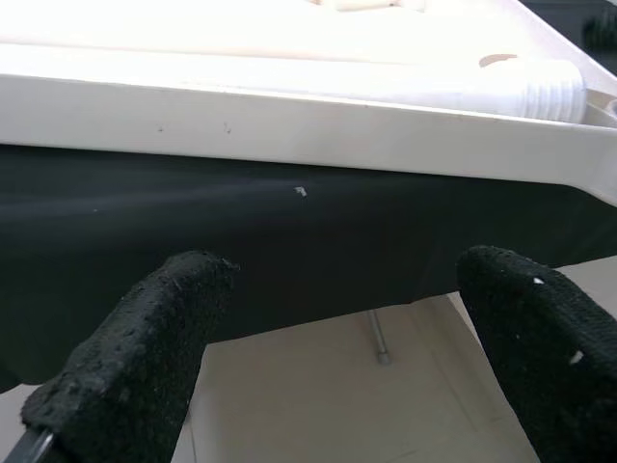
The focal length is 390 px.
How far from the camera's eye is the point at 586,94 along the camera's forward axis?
0.566 ft

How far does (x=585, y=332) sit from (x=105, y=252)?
151mm

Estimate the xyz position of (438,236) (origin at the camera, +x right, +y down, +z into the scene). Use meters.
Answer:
(0.060, 0.002, 0.183)

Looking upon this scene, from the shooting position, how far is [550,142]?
15.0 centimetres

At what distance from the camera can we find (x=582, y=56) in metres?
0.20

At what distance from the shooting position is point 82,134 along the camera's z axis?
5.80 inches

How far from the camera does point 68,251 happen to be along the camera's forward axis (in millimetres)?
146

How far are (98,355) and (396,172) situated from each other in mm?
131

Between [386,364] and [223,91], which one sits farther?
[386,364]

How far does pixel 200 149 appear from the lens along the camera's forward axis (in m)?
0.16

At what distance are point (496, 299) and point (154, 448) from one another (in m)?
0.07

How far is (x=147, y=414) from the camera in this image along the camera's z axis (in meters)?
0.06

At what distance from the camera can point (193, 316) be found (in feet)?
0.25

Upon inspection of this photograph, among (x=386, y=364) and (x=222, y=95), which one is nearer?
(x=222, y=95)

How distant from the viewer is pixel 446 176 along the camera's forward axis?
162 mm

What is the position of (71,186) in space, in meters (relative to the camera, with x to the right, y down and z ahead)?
(-0.092, -0.018, 0.150)

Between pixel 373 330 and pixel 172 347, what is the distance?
85.6 cm

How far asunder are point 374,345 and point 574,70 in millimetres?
788

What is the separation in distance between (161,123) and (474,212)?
0.14m

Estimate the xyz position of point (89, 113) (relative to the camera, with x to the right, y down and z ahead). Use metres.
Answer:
(-0.082, -0.044, 0.144)
